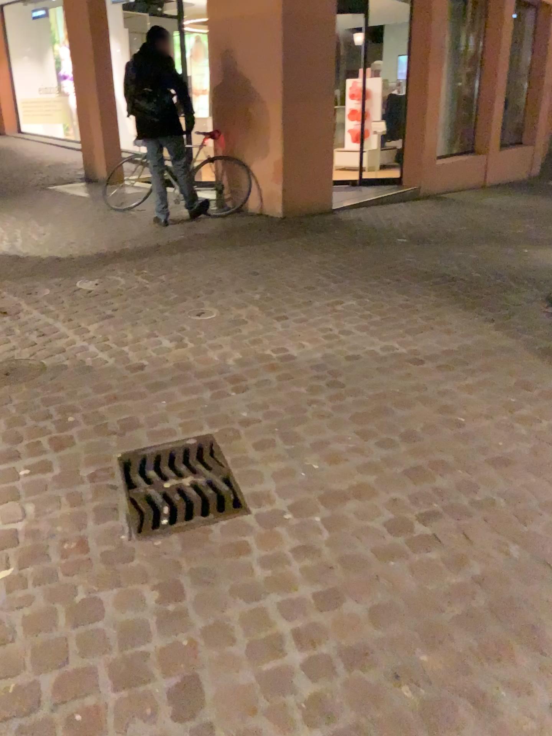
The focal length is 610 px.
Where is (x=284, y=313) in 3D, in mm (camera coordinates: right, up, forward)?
(59, 282, 3699)

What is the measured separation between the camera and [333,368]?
9.86ft

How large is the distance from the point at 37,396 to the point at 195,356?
2.60 ft

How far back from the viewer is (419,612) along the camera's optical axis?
1627 mm

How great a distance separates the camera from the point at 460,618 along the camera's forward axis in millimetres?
1612

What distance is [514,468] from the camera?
2.22 m

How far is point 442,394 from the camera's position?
9.00ft

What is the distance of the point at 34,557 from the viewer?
1.82 meters

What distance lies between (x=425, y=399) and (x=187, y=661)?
1595mm

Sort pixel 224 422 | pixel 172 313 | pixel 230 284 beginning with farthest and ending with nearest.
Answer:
pixel 230 284, pixel 172 313, pixel 224 422

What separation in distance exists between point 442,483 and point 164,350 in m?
1.65

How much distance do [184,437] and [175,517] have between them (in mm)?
500

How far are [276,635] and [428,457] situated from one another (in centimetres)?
100

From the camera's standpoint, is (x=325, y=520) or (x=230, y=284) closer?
(x=325, y=520)

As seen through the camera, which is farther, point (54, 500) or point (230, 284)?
point (230, 284)

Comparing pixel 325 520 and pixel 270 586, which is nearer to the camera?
pixel 270 586

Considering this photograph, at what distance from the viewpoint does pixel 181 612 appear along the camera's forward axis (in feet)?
5.37

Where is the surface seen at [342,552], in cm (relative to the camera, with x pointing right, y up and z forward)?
(20, -58, 184)

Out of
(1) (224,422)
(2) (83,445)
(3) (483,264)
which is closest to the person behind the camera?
(2) (83,445)

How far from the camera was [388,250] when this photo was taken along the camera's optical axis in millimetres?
4977

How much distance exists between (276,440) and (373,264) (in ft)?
8.36

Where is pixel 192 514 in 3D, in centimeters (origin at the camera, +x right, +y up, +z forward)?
(-27, -51, 203)

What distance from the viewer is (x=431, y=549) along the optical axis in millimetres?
1847
